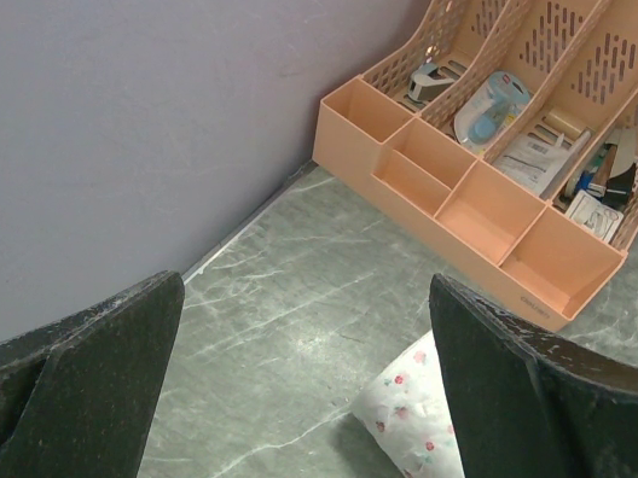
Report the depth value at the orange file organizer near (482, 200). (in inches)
I'd estimate 19.6 in.
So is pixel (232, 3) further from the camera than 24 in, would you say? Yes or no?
no
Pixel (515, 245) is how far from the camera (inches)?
Around 18.1 in.
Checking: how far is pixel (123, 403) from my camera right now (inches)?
That's 4.1 in.
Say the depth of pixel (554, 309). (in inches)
Close to 17.4 in.
